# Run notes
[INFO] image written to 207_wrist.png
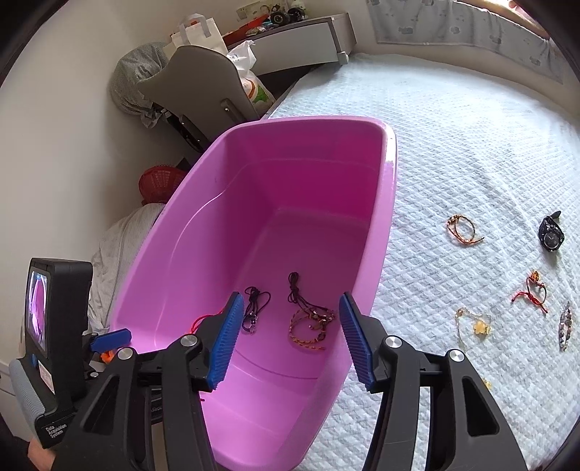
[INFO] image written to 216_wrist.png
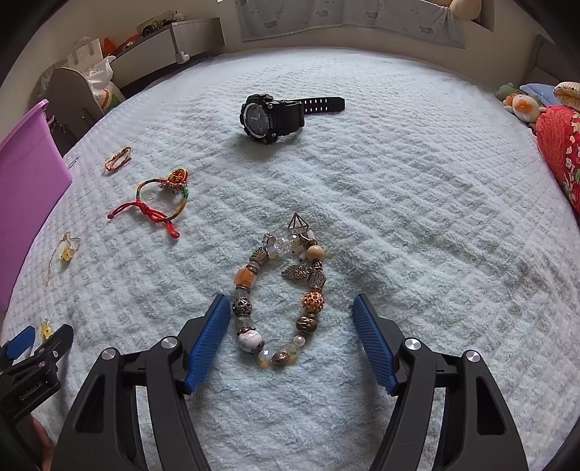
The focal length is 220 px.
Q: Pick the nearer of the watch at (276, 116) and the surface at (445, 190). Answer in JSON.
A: {"result": "surface at (445, 190)"}
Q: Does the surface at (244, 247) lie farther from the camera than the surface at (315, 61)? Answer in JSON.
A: {"result": false}
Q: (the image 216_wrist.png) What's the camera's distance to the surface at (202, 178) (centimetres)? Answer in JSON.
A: {"result_cm": 17.8}
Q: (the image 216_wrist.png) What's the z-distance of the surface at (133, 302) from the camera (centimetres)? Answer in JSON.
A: {"result_cm": 11.8}
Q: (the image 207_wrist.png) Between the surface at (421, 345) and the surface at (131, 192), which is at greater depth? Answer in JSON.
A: {"result": "surface at (131, 192)"}
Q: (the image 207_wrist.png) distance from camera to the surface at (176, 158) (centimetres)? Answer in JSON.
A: {"result_cm": 118.1}
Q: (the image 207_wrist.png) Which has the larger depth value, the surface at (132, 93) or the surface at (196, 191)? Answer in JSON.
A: {"result": "surface at (132, 93)"}
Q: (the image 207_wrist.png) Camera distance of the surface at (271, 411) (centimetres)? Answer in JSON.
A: {"result_cm": 25.8}
